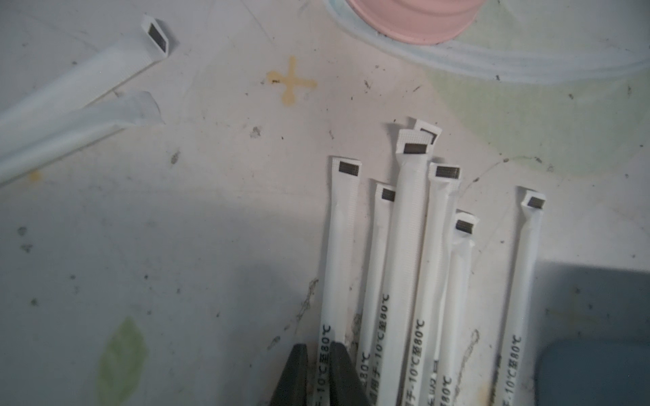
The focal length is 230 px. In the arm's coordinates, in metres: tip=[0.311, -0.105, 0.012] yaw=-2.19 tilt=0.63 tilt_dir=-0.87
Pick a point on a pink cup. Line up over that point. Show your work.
Pink cup: at (416, 21)
Spot straight below the gripper: (316, 344)
Gap right in the image: about 0.049 m
Gap up in the image: about 0.140 m
Image right, in the arm's axes = (cos(yaw), sin(yaw)) = (cos(-2.19), sin(-2.19)) = (-0.580, -0.814)
Image up, in the arm's axes = (-sin(yaw), cos(yaw)) = (0.814, -0.580)
Move = gap right * image right + gap up * image up = 0.049 * (-0.580, -0.814) + 0.140 * (0.814, -0.580) = (0.086, -0.121) m
New position = tip + move = (0.311, -0.105) + (0.086, -0.121) = (0.397, -0.226) m
Distance to move = sqrt(0.086^2 + (-0.121)^2) = 0.148 m
Lined up to begin with (within 0.02 m)? 0.148 >= 0.02, so no
